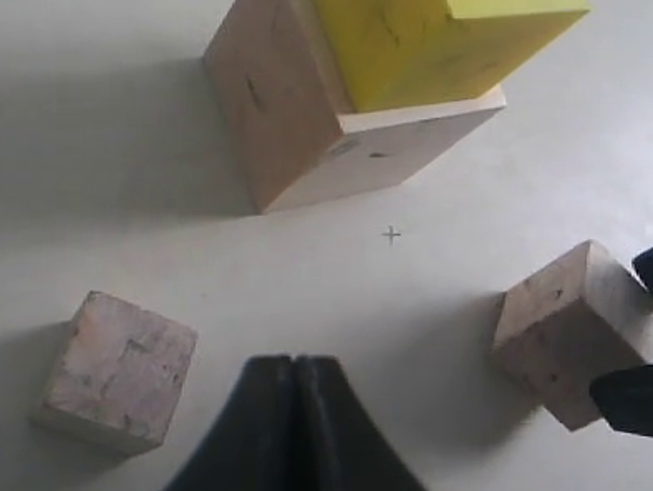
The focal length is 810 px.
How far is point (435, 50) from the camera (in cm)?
25.4
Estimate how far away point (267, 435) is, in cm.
9.2
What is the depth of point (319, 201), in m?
0.358
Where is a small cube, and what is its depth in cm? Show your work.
Position in the image: (113, 390)
Edge pixels: (91, 442), (141, 308)
Size in pixels = √((141 - 91)² + (442 - 308)²) = 143 px
Actual size ≈ 4.7 cm
Distance from the camera = focal length · actual size / size in pixels = 810 · 4.7 / 143 = 26.6 cm
